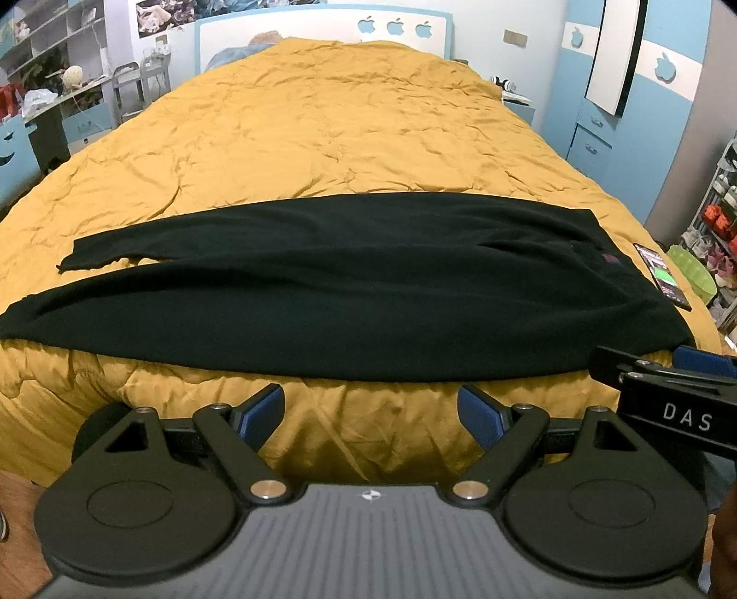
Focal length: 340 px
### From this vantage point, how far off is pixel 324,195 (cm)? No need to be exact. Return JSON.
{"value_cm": 57}

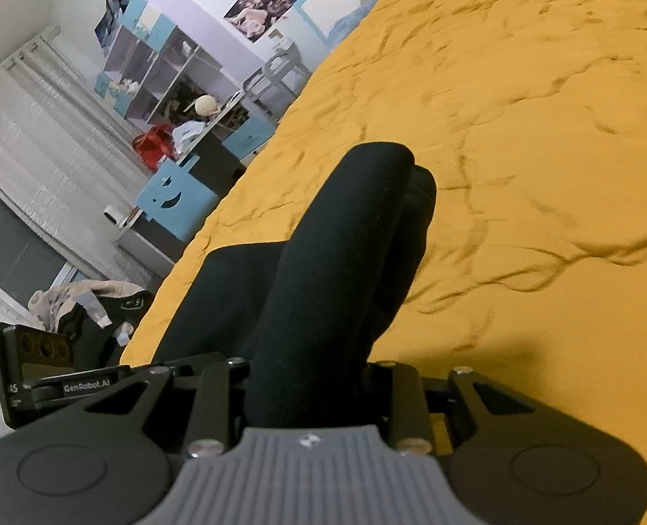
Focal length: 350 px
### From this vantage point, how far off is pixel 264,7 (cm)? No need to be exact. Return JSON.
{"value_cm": 179}

